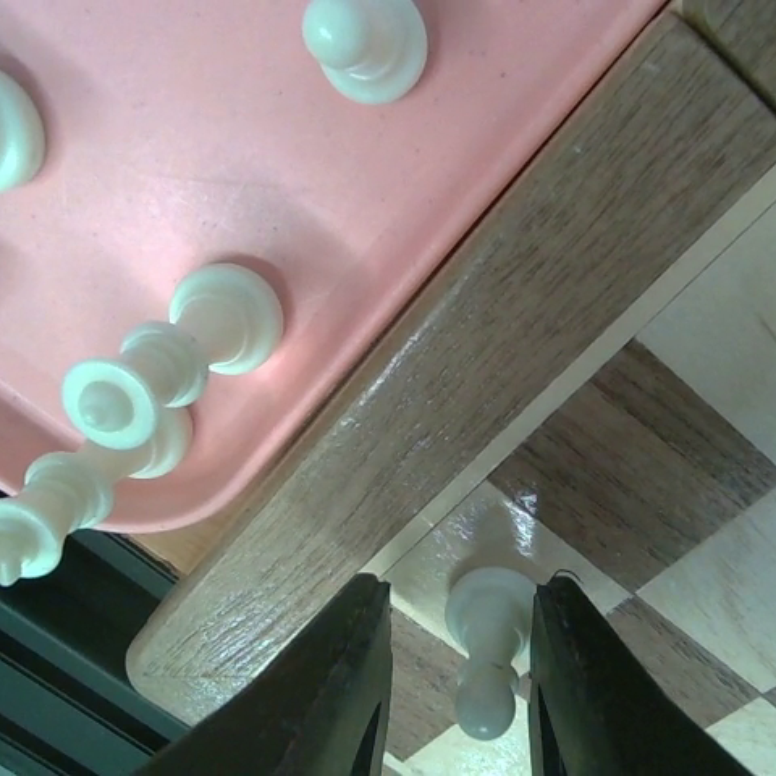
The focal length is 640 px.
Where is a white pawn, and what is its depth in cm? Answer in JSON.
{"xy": [489, 607], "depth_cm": 9.6}
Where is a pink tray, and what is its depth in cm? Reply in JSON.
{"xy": [206, 144], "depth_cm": 10.0}
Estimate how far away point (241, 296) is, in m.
0.103
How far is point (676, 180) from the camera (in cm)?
7.5
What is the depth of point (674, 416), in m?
0.087
